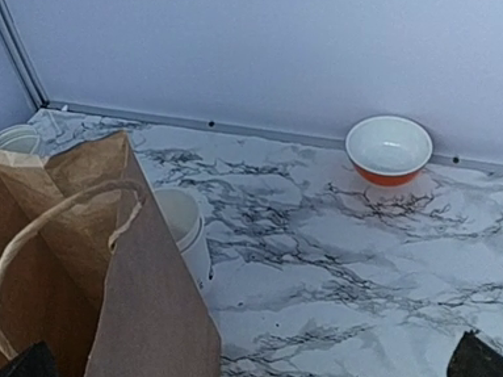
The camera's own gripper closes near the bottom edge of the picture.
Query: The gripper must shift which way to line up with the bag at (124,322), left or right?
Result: left
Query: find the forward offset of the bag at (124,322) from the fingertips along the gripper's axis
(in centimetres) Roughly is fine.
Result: 8
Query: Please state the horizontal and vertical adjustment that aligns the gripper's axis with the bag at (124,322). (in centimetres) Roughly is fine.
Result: 6 left, 8 down
